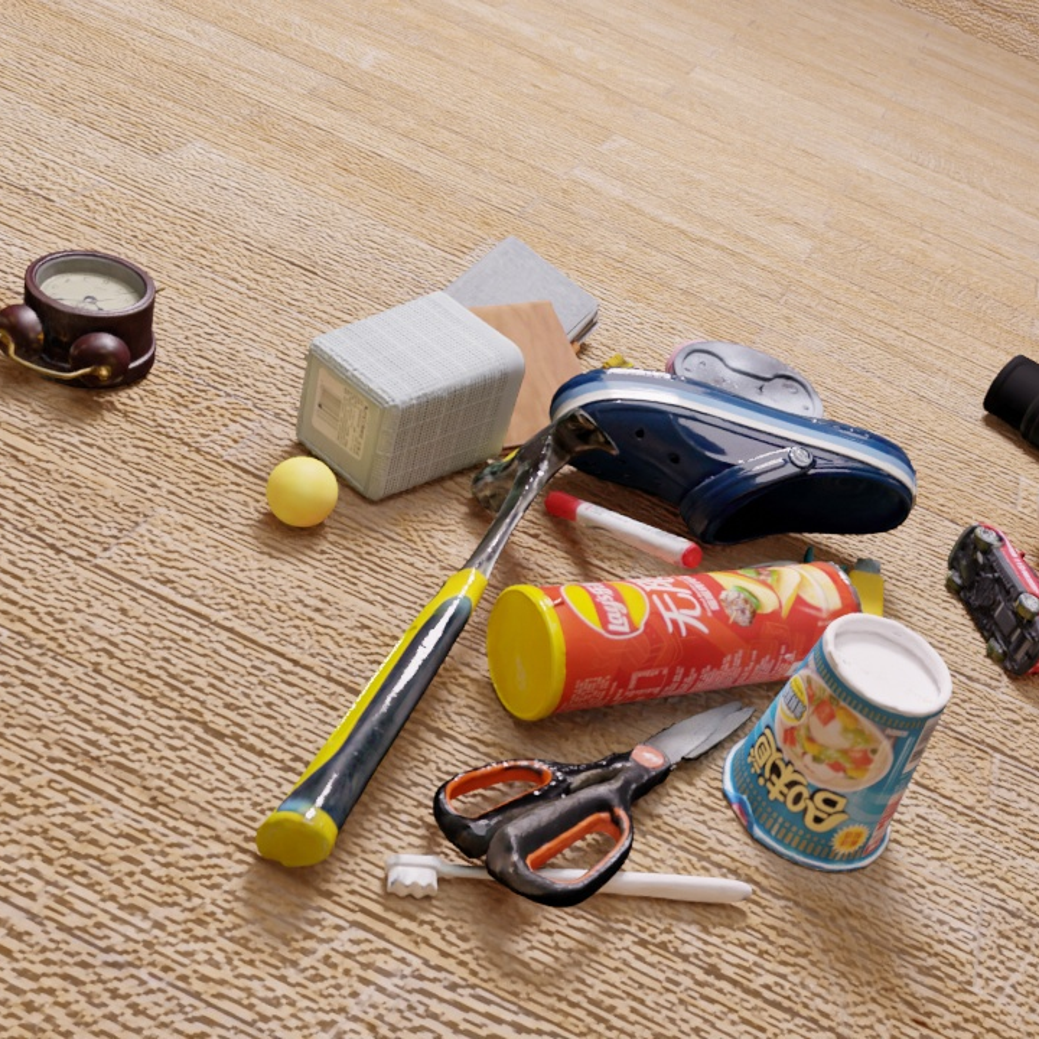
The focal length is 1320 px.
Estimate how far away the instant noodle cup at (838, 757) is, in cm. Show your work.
Edge pixels: (887, 617), (781, 856)
Physical size parallel to the image plane ≈ 13.7 cm
Size in pixels = √((887 − 781)² + (856 − 617)²) = 261 px
Distance from the camera = focal length × physical size ÷ size in pixels = 1320 × 13.7 ÷ 261 = 69.3 cm
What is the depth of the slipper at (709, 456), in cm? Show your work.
Edge pixels: (550, 412), (908, 517)
Physical size parallel to the image plane ≈ 24.7 cm
Size in pixels = √((908 − 550)² + (517 − 412)²) = 373 px
Distance from the camera = focal length × physical size ÷ size in pixels = 1320 × 24.7 ÷ 373 = 87.4 cm
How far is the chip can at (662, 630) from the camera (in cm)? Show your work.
Edge pixels: (486, 642), (882, 611)
Physical size parallel to the image plane ≈ 22.3 cm
Size in pixels = √((882 − 486)² + (642 − 611)²) = 397 px
Distance from the camera = focal length × physical size ÷ size in pixels = 1320 × 22.3 ÷ 397 = 74.1 cm
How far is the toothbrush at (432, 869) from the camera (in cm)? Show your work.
Edge pixels: (385, 876), (746, 883)
Physical size parallel to the image plane ≈ 16.9 cm
Size in pixels = √((746 − 385)² + (883 − 876)²) = 361 px
Distance from the camera = focal length × physical size ÷ size in pixels = 1320 × 16.9 ÷ 361 = 61.8 cm
